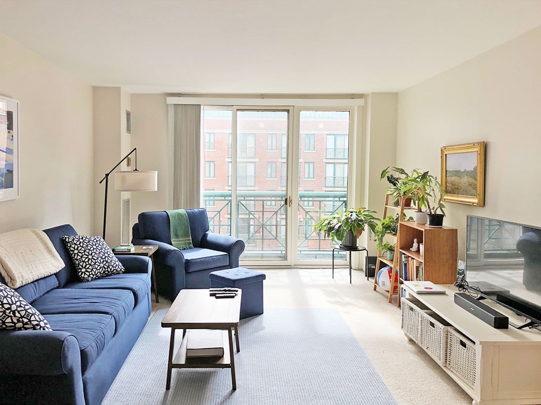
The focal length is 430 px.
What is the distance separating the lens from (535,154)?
2958 millimetres

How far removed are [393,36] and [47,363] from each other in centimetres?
306

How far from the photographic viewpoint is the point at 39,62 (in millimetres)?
3799

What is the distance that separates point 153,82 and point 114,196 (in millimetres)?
1464

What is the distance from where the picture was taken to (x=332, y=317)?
4.02 m

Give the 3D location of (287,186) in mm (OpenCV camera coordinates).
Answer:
(235, -217, 5903)

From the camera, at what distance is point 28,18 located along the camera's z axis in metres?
2.86

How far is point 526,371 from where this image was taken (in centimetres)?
247

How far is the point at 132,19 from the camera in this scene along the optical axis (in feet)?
9.44

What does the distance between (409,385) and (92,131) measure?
14.4 feet

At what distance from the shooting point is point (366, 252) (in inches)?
212

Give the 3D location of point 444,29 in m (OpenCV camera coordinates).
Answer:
(1.23, -1.22, 3.01)

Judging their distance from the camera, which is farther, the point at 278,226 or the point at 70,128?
the point at 278,226

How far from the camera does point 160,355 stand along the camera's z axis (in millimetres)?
3164

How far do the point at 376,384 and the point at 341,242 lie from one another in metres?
2.68

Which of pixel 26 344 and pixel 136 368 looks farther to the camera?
pixel 136 368

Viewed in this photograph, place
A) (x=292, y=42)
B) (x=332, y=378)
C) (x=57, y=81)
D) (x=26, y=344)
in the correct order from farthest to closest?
(x=57, y=81)
(x=292, y=42)
(x=332, y=378)
(x=26, y=344)

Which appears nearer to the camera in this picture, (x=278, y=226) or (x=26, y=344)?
(x=26, y=344)

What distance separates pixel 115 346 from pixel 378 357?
73.6 inches

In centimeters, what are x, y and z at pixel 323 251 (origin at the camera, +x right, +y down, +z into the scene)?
(75, 70, 610)

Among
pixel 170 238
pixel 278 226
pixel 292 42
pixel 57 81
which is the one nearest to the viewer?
pixel 292 42

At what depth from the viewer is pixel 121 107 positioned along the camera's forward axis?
206 inches

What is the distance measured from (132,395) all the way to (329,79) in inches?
143
